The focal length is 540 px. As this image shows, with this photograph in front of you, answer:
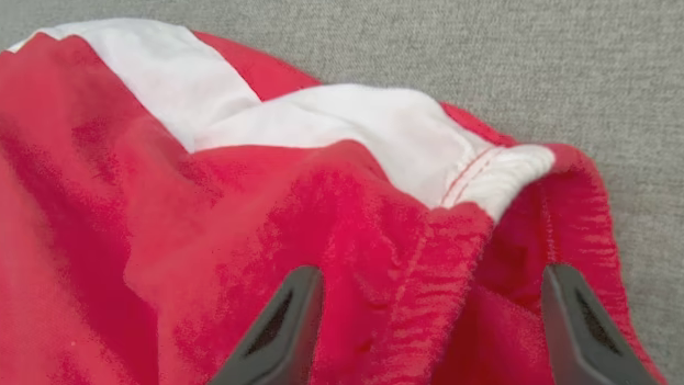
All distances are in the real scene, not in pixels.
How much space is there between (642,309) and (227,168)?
4.49 inches

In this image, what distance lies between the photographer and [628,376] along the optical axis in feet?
0.234

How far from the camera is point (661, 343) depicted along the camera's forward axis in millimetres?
112

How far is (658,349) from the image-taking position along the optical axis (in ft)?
0.369

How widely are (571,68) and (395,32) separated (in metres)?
0.061

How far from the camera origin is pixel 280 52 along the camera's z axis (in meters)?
0.203

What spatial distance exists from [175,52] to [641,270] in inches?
6.35

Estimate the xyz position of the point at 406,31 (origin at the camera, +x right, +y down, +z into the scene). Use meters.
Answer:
(0.021, -0.053, 0.176)

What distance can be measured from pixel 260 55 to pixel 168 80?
3.2 centimetres

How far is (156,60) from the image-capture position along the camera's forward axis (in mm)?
191

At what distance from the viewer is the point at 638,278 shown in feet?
0.388

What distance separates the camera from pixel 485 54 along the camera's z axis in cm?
15.7

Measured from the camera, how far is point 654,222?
4.70 inches

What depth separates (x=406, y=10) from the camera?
0.179 m

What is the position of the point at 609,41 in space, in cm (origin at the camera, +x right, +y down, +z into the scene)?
(7.3, -4.2, 13.8)

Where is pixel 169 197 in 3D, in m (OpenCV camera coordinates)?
(-0.047, 0.001, 0.157)
